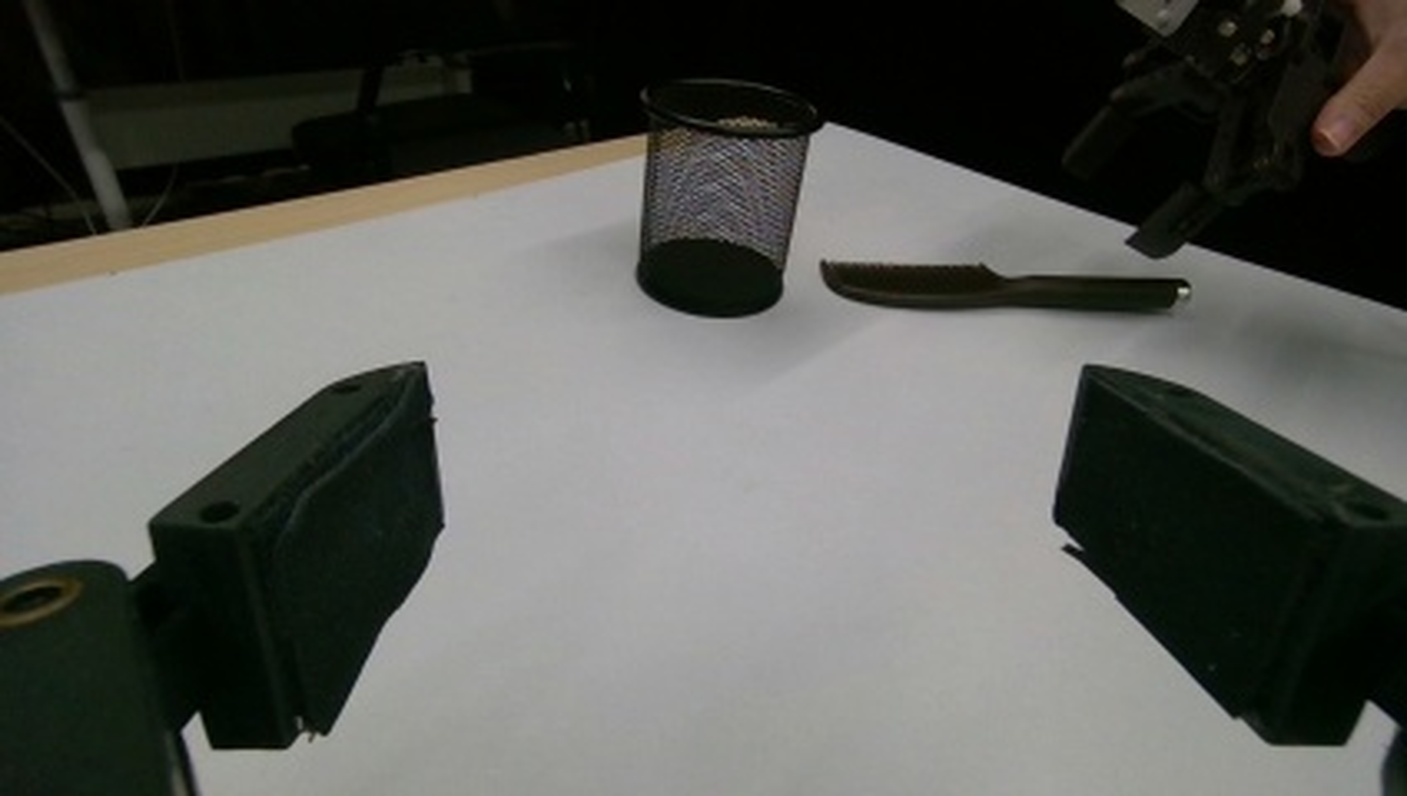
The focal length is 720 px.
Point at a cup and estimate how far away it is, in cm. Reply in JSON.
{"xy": [715, 127], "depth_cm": 31.5}
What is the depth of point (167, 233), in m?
0.429
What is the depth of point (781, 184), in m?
0.343
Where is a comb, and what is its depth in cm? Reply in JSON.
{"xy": [877, 283], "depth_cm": 41.7}
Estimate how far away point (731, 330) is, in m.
0.371
